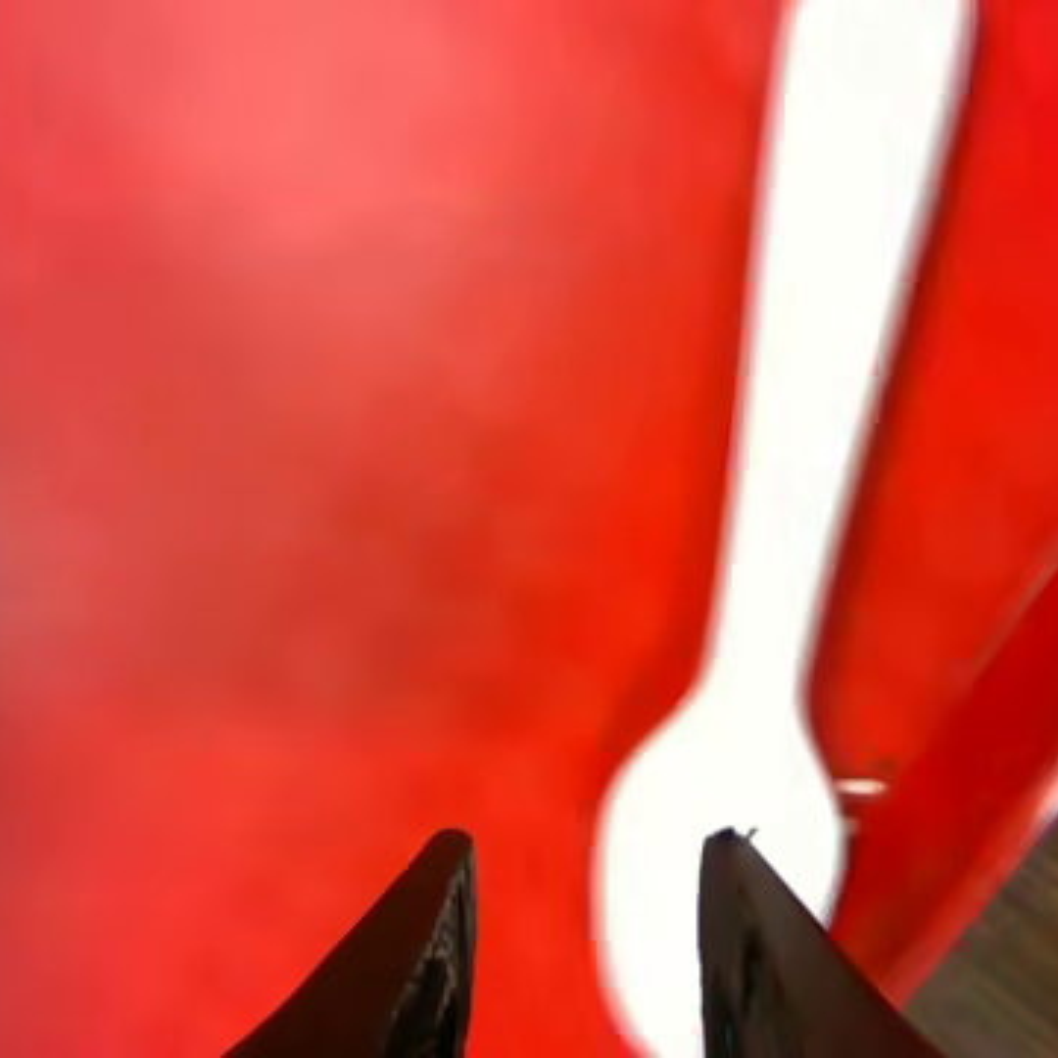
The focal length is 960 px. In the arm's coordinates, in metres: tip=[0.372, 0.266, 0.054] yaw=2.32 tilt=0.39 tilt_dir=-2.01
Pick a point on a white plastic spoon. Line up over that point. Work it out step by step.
White plastic spoon: at (833, 442)
Spot straight below the gripper: (637, 739)
Error right in the image ≈ 0.027 m
Error up in the image ≈ 0.044 m
Image right, in the arm's axes = (cos(yaw), sin(yaw)) = (cos(2.32), sin(2.32)) = (-0.681, 0.732)
Image up, in the arm's axes = (-sin(yaw), cos(yaw)) = (-0.732, -0.681)
Move = error right × image right + error up × image up = 0.027 × (-0.681, 0.732) + 0.044 × (-0.732, -0.681) = (-0.051, -0.010) m
Goal = tip + move = (0.372, 0.266) + (-0.051, -0.010) = (0.321, 0.256) m
Distance to move = √((-0.051)² + (-0.010)²) = 0.052 m
Lined up already (within 0.02 m)? 0.052 ≥ 0.02, so no
